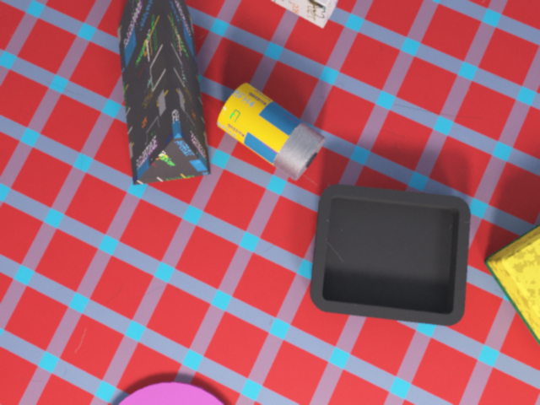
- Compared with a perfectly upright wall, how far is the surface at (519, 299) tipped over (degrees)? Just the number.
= 0
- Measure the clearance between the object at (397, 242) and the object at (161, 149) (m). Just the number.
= 0.073
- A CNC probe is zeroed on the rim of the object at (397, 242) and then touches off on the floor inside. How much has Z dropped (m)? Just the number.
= 0.012
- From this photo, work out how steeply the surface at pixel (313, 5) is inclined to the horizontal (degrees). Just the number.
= 89
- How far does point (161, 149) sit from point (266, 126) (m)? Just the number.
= 0.071
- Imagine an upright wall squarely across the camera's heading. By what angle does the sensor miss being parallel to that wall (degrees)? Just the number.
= 82
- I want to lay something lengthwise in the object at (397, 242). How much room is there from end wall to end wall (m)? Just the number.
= 0.078
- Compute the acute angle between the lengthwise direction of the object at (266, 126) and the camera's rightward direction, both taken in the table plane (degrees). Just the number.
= 36
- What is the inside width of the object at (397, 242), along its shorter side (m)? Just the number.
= 0.065
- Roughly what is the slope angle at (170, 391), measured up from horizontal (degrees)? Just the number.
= 0
